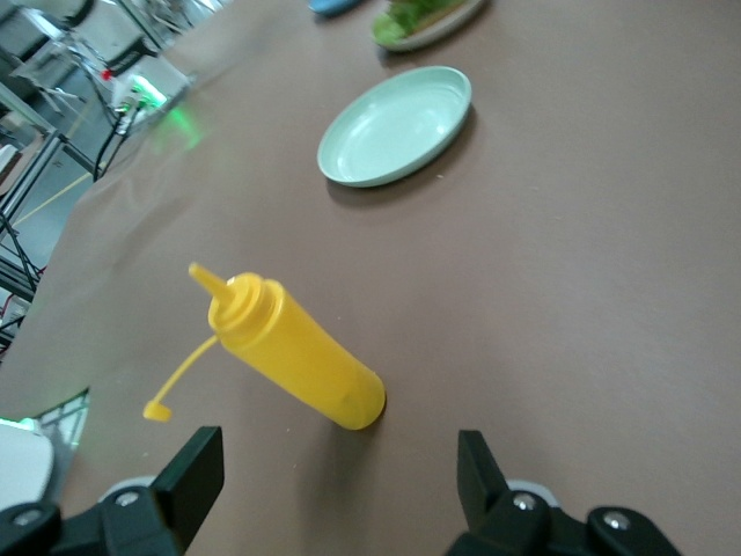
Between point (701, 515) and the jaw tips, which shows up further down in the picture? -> In the picture, point (701, 515) appears further down.
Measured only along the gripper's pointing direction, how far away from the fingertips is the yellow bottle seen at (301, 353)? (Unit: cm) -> Approximately 10.7 centimeters.
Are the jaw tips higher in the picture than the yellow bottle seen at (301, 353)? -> No.
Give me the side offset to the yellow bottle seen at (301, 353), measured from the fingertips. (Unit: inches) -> 1.2 inches to the left, roughly.
